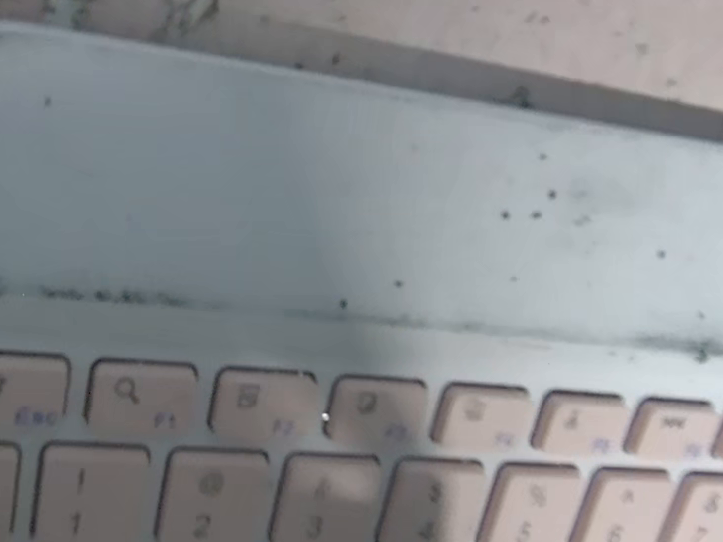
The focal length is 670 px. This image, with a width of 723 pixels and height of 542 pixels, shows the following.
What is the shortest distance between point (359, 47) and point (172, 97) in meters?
0.025

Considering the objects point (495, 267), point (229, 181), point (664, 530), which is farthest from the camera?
point (664, 530)

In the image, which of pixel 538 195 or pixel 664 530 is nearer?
pixel 538 195

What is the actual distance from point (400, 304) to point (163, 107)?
0.042 metres

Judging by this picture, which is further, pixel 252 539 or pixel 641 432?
pixel 641 432

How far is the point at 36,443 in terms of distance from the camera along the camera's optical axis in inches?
3.20

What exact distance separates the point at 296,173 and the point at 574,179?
0.040 metres

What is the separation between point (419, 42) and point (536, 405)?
5.4cm

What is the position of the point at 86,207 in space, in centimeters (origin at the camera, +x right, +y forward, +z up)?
(-3.3, 7.6, 0.7)

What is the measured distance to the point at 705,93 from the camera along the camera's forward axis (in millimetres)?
108

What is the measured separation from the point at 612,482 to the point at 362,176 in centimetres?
6.3

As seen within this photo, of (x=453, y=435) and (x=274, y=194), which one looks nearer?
(x=274, y=194)

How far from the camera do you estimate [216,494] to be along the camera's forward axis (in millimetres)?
94

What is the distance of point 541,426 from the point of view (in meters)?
0.114

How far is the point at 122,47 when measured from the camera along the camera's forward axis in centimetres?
7.2

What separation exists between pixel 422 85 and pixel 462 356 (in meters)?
0.037

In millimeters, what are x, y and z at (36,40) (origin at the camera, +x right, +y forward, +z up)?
(-37, 68, 24)

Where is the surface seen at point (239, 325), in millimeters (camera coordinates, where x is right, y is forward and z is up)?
(-16, 88, -7)

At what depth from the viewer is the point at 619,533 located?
127mm

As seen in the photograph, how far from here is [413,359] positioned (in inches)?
3.97

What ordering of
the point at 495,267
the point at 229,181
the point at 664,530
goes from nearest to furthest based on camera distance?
the point at 229,181, the point at 495,267, the point at 664,530

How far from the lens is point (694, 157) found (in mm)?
111

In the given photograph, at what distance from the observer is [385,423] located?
0.334ft
